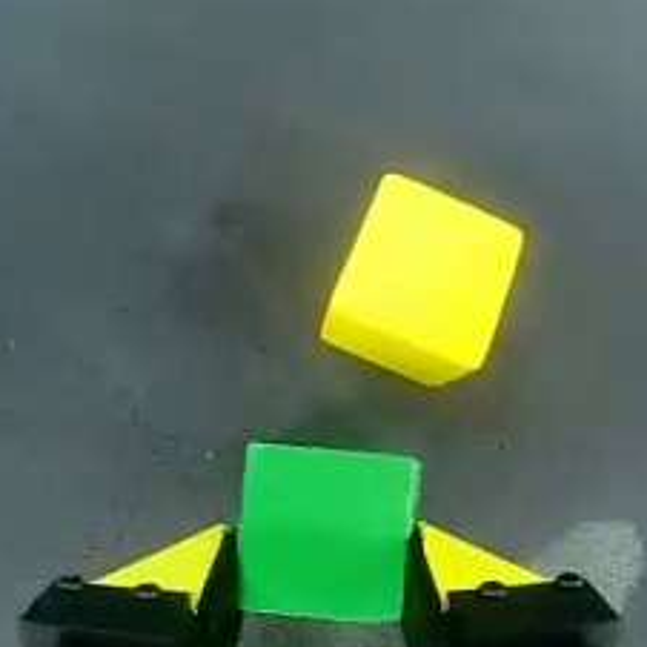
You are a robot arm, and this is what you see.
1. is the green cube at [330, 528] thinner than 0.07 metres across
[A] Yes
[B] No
A
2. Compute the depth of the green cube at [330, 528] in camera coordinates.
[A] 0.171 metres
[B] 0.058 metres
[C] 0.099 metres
C
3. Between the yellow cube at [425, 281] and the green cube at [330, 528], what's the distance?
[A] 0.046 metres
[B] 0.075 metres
A
